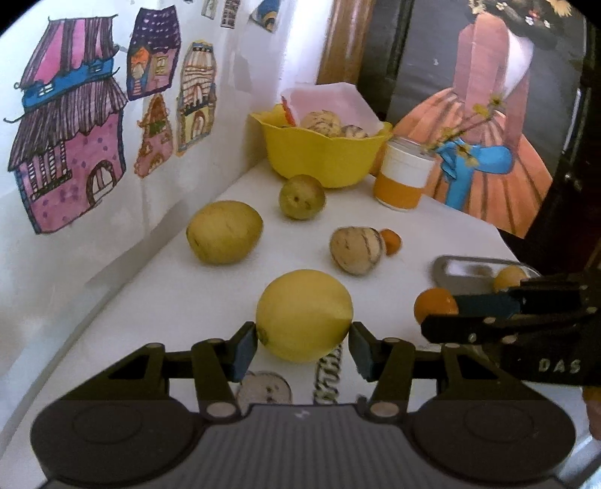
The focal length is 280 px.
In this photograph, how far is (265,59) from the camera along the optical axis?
13.58 inches

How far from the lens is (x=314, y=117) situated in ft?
1.040

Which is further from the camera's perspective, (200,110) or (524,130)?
(524,130)

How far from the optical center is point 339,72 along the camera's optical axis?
0.424 metres

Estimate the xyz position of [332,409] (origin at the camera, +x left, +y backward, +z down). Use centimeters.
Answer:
(-0.7, -6.0, 3.6)

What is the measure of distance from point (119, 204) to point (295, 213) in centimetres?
18.9

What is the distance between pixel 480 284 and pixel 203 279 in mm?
300

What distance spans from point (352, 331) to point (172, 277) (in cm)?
14.9

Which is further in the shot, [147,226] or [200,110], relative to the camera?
[200,110]

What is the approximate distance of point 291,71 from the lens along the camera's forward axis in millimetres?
443

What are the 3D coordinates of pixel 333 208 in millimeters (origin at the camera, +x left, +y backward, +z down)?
(-41, -369, -70)

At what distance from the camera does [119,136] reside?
12.8cm

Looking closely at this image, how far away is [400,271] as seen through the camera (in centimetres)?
27.9

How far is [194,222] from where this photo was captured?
205 millimetres

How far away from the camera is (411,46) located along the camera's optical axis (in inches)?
20.25

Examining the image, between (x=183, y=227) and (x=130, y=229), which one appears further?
(x=183, y=227)

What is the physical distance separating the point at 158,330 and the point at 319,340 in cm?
10.9

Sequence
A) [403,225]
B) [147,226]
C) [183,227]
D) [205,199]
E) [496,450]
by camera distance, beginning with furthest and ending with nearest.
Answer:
[403,225]
[205,199]
[183,227]
[147,226]
[496,450]

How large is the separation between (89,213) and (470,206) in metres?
0.883

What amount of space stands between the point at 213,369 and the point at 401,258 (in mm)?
263

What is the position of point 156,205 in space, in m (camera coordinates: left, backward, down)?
(0.114, -0.194, -0.043)

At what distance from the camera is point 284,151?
1.181 feet

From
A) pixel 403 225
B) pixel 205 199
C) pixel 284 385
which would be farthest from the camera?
pixel 403 225
